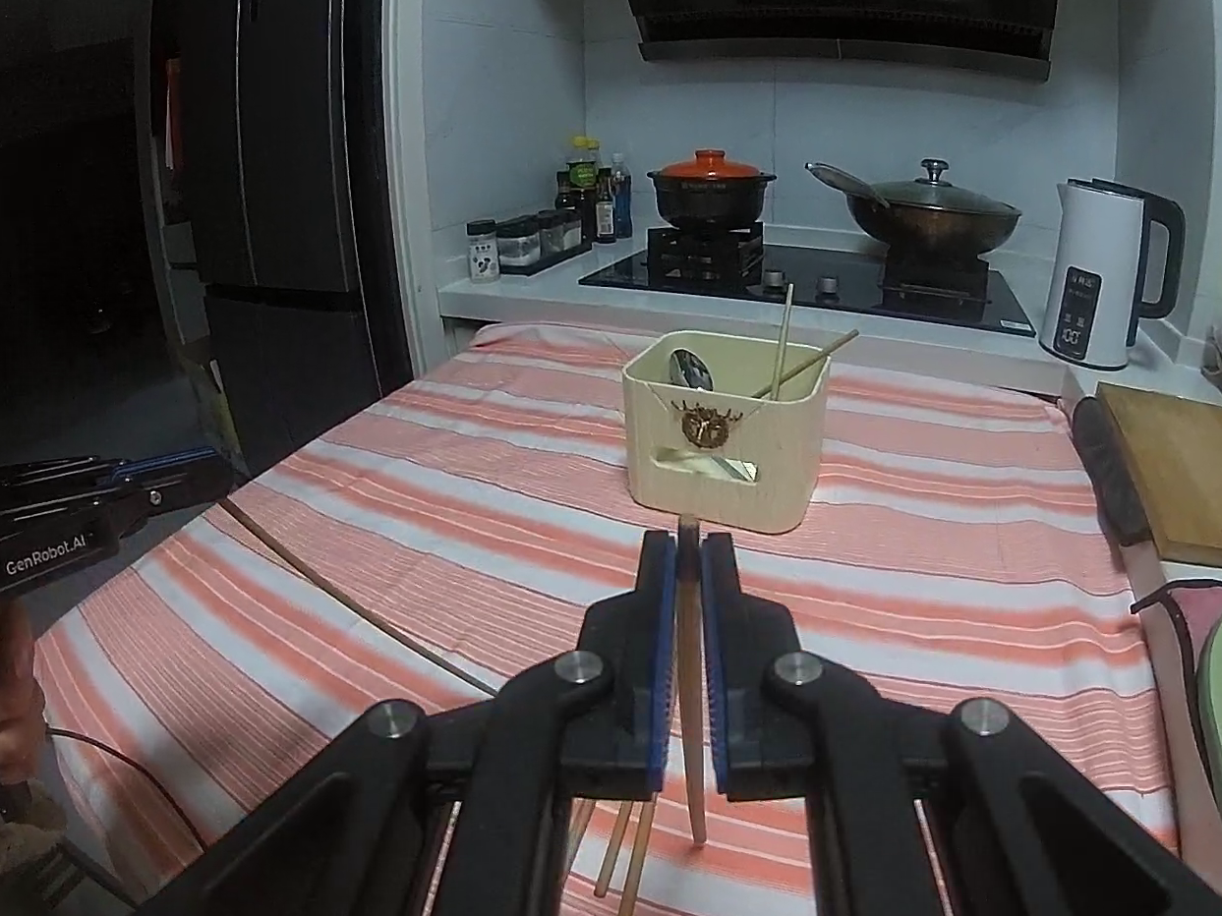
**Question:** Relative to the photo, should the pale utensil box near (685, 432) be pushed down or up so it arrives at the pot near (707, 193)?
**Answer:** up

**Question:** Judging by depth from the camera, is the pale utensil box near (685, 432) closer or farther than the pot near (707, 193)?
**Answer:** closer

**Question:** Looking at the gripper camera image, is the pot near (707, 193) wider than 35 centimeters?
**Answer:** no

